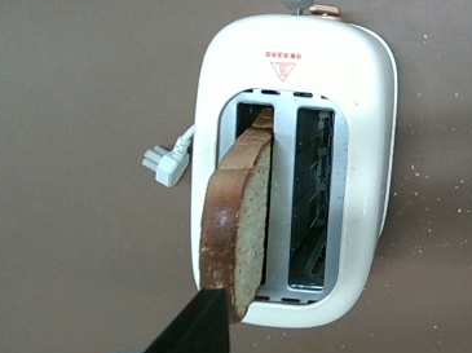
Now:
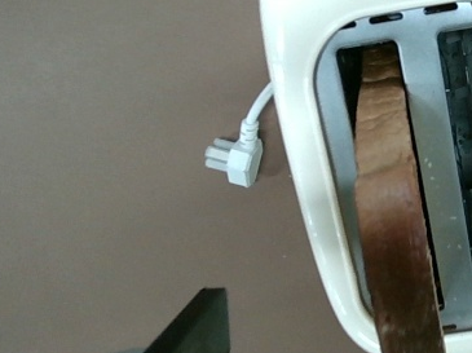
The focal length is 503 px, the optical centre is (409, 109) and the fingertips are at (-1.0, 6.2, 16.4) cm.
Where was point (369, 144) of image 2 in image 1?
[231, 156]
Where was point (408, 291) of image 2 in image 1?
[221, 231]
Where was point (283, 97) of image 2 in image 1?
[199, 122]
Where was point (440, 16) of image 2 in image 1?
[301, 98]
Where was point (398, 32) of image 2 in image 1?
[276, 102]
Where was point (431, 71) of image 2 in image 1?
[290, 129]
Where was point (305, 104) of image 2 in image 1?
[211, 130]
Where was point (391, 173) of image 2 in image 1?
[233, 172]
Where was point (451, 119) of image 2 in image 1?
[296, 160]
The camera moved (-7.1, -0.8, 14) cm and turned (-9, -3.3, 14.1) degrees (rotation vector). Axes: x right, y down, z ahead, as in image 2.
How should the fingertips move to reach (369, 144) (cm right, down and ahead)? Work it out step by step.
Same point in image 1: (231, 156)
Lens distortion: small
Corrected for the turn = (231, 156) rotated by (9, 3.3, -14.1) degrees = (271, 115)
Disparity in x = 271 - 369 = -98 px
Pixels from centre = 271 - 409 = -138 px
Depth = (focal length * move right - pixels from centre * move ahead) / disparity = (503 * (-7.1) - (-138) * 14) / (-98) = (-3571.3 - (-1932)) / (-98) = -1639.3 / (-98) = 16.7 cm
Right of the camera = (x - centre x) * depth / focal length = (369 - 409) * 16.7 / 503 = -1.3 cm
Down from the camera = (y - centre y) * depth / focal length = (144 - 109) * 16.7 / 503 = 1.2 cm
From the fingertips = (right, down, depth) - fingertips = (-1.3, 1.2, 16.7) - (-1.0, 6.2, 16.4) = (-0.3, -5.0, 0.3) cm
Between the fingers? no
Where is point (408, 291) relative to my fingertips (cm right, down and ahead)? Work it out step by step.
Same point in image 1: (221, 231)
Lens distortion: small
Corrected for the turn = (221, 231) rotated by (9, 3.3, -14.1) degrees = (282, 185)
Disparity in x = 282 - 408 = -126 px
Pixels from centre = 282 - 409 = -127 px
Depth = (focal length * move right - pixels from centre * move ahead) / disparity = (503 * (-7.1) - (-127) * 14) / (-126) = (-3571.3 - (-1778)) / (-126) = -1793.3 / (-126) = 14.2 cm
Right of the camera = (x - centre x) * depth / focal length = (408 - 409) * 14.2 / 503 = 0.0 cm
Down from the camera = (y - centre y) * depth / focal length = (291 - 109) * 14.2 / 503 = 5.1 cm
From the fingertips = (right, down, depth) - fingertips = (0.0, 5.1, 14.2) - (-1.0, 6.2, 16.4) = (1.0, -1.1, -2.2) cm
Between the fingers? maybe
